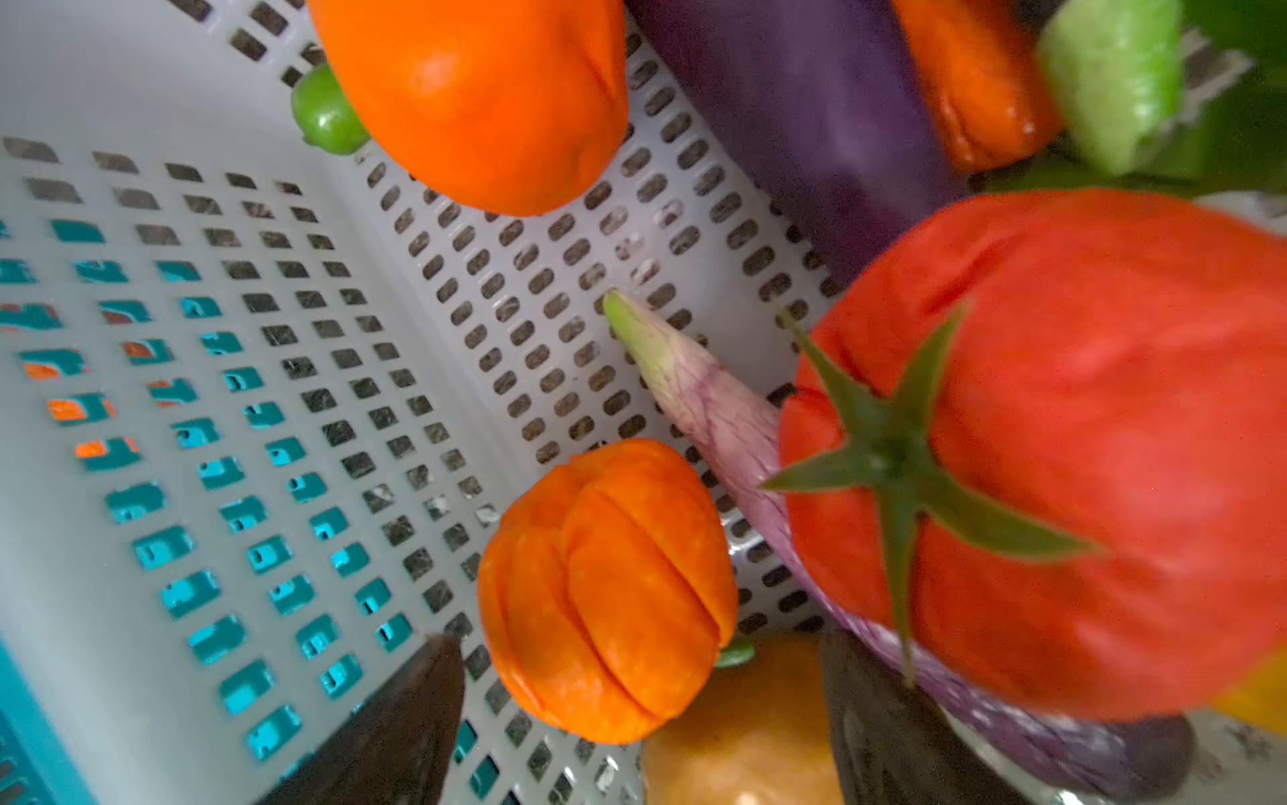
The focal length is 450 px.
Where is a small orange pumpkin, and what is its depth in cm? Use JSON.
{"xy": [605, 592], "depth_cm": 9.3}
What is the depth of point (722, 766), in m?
0.112
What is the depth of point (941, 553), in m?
0.065
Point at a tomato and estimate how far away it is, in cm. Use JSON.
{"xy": [1080, 453], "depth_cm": 5.0}
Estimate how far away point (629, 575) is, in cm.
9.4
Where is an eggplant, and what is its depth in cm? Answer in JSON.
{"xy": [802, 104], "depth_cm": 9.9}
